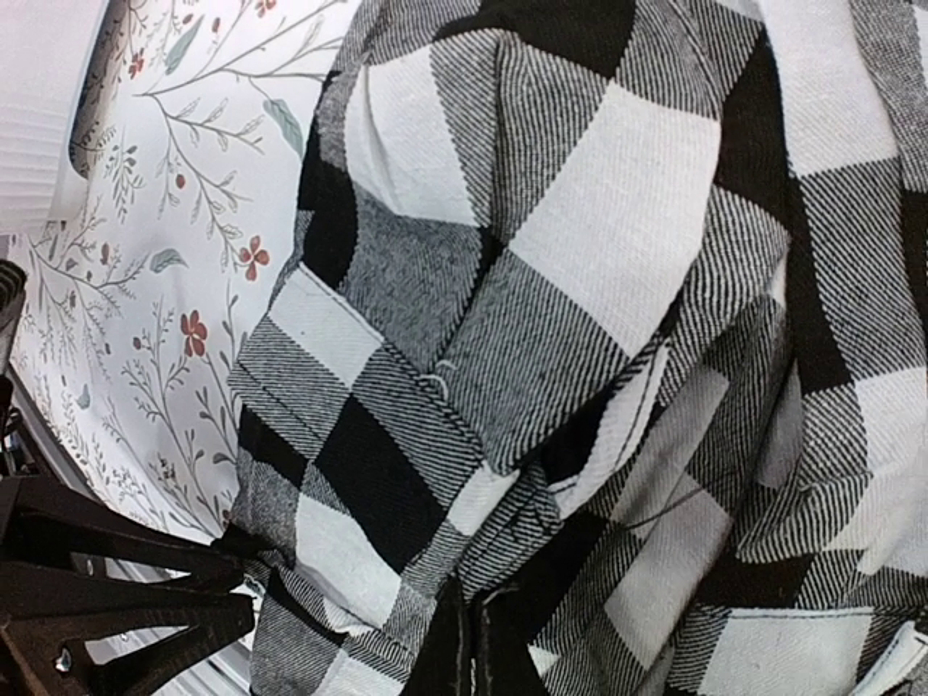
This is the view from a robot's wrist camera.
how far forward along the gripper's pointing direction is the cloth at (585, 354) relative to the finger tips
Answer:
approx. 1.4 centimetres
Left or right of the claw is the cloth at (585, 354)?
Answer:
right
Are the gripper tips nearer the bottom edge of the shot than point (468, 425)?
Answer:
yes
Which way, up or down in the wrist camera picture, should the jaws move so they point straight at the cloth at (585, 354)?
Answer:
up
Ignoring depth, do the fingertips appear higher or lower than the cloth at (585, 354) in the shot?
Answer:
lower
